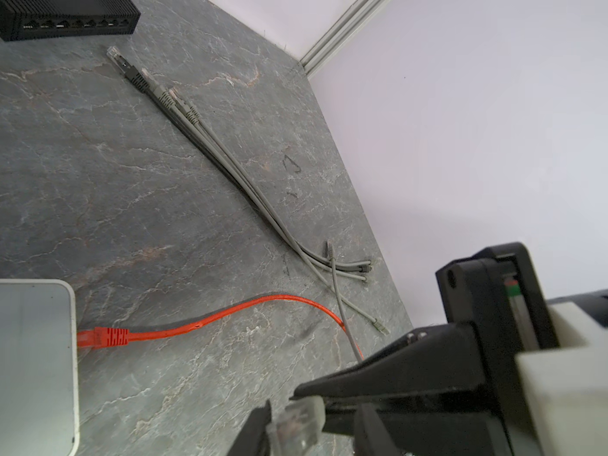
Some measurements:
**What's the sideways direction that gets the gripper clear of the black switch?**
right

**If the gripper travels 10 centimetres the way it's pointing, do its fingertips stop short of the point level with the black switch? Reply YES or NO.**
YES

